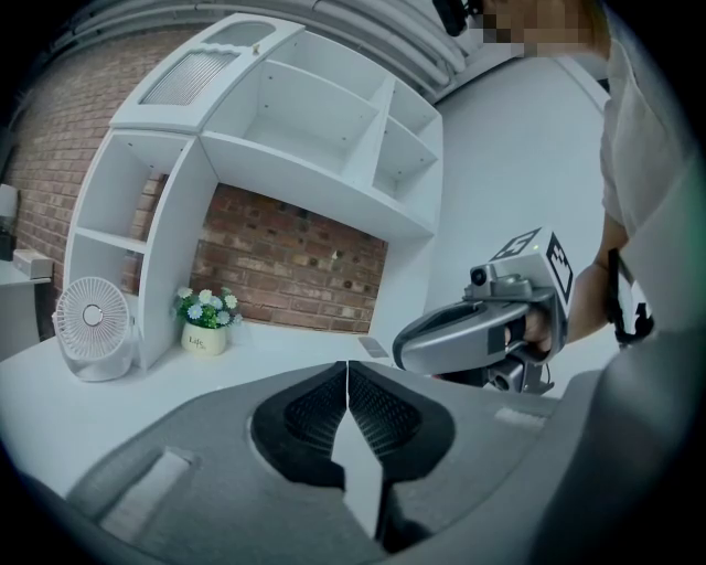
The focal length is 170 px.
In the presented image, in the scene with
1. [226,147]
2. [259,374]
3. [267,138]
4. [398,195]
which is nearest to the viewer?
[226,147]

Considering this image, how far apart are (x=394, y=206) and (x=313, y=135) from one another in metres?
0.474

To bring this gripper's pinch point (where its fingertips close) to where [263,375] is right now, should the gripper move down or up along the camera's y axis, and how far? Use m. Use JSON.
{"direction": "down", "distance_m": 0.195}

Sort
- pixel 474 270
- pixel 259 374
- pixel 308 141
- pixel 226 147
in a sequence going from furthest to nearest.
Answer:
1. pixel 308 141
2. pixel 259 374
3. pixel 226 147
4. pixel 474 270

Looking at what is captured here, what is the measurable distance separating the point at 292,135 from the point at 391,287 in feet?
2.362

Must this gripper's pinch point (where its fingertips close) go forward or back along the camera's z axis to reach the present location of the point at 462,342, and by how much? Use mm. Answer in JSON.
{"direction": "back", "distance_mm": 19}

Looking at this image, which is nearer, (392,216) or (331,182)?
(331,182)

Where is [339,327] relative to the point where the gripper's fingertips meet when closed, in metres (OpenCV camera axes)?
(-0.061, 0.156, 0.621)

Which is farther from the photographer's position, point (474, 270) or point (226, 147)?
point (226, 147)

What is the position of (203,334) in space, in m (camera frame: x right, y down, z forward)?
(-0.388, 0.143, 0.343)

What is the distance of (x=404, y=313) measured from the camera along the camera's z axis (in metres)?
0.579

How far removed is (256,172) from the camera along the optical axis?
357 millimetres

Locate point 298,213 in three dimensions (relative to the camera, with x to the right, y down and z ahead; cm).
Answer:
(-20.5, -26.2, 60.6)

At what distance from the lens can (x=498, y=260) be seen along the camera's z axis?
138 mm

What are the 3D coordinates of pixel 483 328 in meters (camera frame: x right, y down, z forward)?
(0.085, 0.031, 0.088)

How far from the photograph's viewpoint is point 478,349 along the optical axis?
3.49 inches

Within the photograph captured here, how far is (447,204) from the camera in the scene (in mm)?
840

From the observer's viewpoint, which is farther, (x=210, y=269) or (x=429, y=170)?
(x=429, y=170)

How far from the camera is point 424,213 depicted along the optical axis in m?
0.564

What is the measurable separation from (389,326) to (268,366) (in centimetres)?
44.5

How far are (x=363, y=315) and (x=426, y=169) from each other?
700mm

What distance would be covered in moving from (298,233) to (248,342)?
434 mm

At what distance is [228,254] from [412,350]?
2.092 feet

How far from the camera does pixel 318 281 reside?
67.0 cm

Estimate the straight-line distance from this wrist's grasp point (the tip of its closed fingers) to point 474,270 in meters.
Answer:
0.148

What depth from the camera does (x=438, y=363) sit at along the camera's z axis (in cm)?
9.3

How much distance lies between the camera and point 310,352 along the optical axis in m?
0.571
